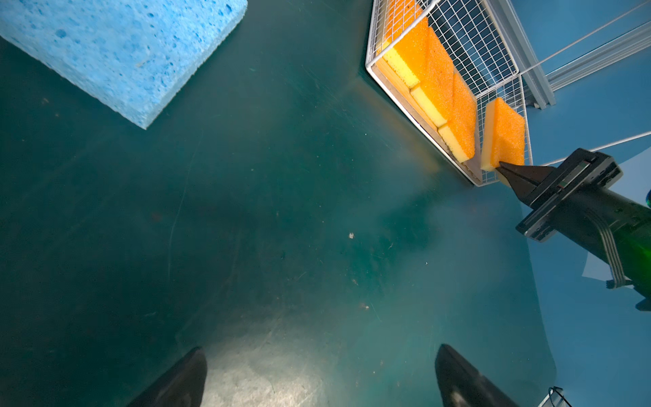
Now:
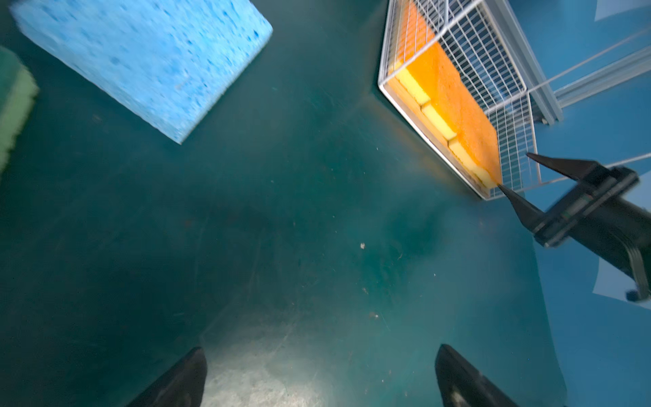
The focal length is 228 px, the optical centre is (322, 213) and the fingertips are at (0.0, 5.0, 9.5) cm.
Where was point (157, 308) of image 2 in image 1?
[126, 308]
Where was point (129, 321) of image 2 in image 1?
[93, 323]
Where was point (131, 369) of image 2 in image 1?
[99, 374]
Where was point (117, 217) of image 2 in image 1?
[75, 211]
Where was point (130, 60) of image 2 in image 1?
[80, 34]
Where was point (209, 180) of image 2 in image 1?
[180, 169]
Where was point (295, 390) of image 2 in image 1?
[282, 387]
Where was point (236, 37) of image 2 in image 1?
[206, 10]
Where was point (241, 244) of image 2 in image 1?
[219, 237]
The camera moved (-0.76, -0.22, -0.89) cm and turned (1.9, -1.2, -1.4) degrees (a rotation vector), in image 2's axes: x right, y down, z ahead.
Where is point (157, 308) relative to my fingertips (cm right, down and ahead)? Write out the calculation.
Match in image 1: (126, 308)
Lens distortion: small
Without the rotation = (126, 308) rotated by (-1.9, 1.2, 1.4) degrees = (129, 310)
Disparity in x = 129 - 157 = -28 px
Pixels from centre = 129 - 322 = -193 px
Depth = (focal length × move right - pixels from centre × move ahead) / disparity = (228 × (-0.76) - (-193) × (-0.89)) / (-28) = (-173.28 - 171.77) / (-28) = -345.05 / (-28) = 12.3 cm
Right of the camera ≈ -8.9 cm
Down from the camera ≈ 4.8 cm
Offset = (right, down, depth) - fingertips = (-8.9, 4.8, 12.3) - (0.0, 5.0, 9.5) = (-8.9, -0.2, 2.8) cm
If I closed now, would that point be between the fingertips? no
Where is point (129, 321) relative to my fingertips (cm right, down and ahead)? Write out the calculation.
Match in image 1: (93, 323)
Lens distortion: small
Without the rotation = (93, 323) rotated by (-1.9, 1.2, 1.4) degrees = (96, 324)
Disparity in x = 96 - 129 = -33 px
Pixels from centre = 96 - 322 = -226 px
Depth = (focal length × move right - pixels from centre × move ahead) / disparity = (228 × (-0.76) - (-226) × (-0.89)) / (-33) = (-173.28 - 201.14) / (-33) = -374.42 / (-33) = 11.3 cm
Right of the camera ≈ -9.6 cm
Down from the camera ≈ 5.0 cm
Offset = (right, down, depth) - fingertips = (-9.6, 5.0, 11.3) - (0.0, 5.0, 9.5) = (-9.6, 0.0, 1.8) cm
If I closed now, would that point be between the fingertips? no
